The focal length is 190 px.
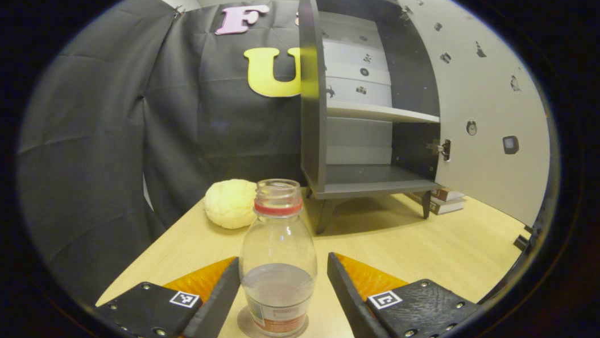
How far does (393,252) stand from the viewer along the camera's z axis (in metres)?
0.343

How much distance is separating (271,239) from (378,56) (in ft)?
2.889

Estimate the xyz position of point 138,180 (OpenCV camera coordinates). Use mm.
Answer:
(-703, 57, 558)

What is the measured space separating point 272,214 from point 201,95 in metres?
0.802

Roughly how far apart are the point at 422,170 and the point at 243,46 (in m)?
0.974

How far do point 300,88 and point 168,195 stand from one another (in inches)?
32.55

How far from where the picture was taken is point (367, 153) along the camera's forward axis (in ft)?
2.205

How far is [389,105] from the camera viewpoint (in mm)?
655

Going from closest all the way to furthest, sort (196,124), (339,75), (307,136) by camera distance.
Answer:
(307,136) < (339,75) < (196,124)

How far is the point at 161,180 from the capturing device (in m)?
0.664

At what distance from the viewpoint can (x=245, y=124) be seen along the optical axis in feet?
2.354

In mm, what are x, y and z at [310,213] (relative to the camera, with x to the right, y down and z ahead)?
(34, 161, 562)

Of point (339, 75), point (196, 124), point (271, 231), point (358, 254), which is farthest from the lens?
point (196, 124)

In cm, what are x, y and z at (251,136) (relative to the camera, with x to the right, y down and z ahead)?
(-20.1, -15.7, 73.1)

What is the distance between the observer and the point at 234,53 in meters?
0.661

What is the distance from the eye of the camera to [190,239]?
356 mm

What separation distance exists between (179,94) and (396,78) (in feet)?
3.107

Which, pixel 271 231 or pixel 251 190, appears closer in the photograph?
pixel 271 231

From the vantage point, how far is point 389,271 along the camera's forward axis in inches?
11.05

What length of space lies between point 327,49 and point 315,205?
0.699 metres

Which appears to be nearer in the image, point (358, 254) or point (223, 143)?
point (358, 254)

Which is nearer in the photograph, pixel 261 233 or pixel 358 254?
pixel 261 233

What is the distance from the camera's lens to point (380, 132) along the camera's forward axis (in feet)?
2.181
